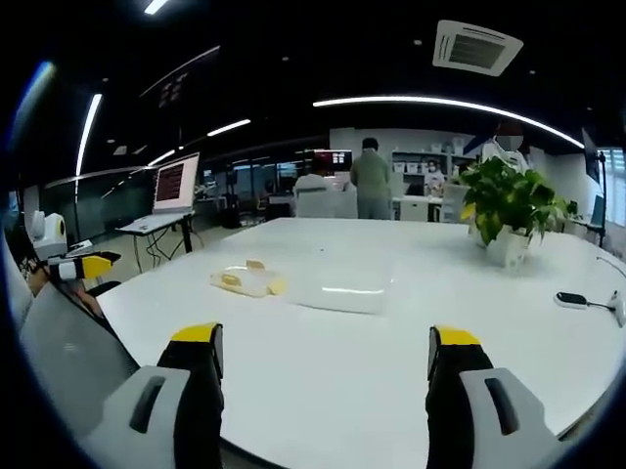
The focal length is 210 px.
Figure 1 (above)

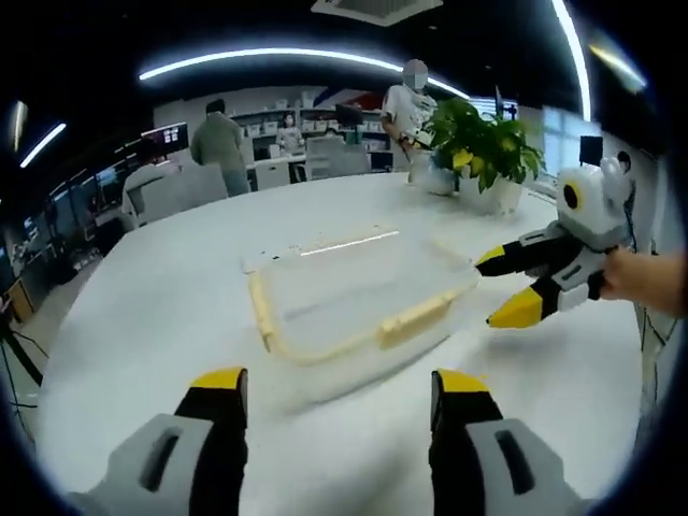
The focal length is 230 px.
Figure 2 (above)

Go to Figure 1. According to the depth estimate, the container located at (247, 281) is 1.5 feet from the camera.
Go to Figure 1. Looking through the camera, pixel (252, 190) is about 17.0 feet away.
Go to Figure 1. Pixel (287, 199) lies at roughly 16.7 feet from the camera.
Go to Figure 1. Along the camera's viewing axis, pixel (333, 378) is 0.7 feet out.
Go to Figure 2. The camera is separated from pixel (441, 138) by 1.7 feet.
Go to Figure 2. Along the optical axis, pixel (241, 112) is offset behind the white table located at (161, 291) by 11.4 feet.
